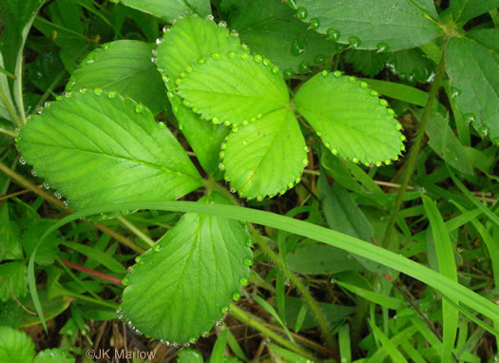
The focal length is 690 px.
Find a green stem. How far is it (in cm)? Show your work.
Pixel: (404, 183)
Endpoints: (353, 340), (447, 38)
Apparent span = √((447 − 353)² + (340 − 38)²) = 316 px
Actual span ≈ 7.8 cm
Distance = focal length × actual span / apparent span = 690 × 7.8 / 316 = 17.0 cm
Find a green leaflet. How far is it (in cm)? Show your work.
Pixel: (106, 152)
Endpoints: (21, 131), (200, 177)
Apparent span = √((200 − 21)² + (177 − 131)²) = 185 px
Actual span ≈ 4.0 cm
Distance = focal length × actual span / apparent span = 690 × 4.0 / 185 = 14.9 cm
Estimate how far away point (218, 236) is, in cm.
15.4
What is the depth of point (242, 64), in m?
0.154
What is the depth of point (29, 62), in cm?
22.8
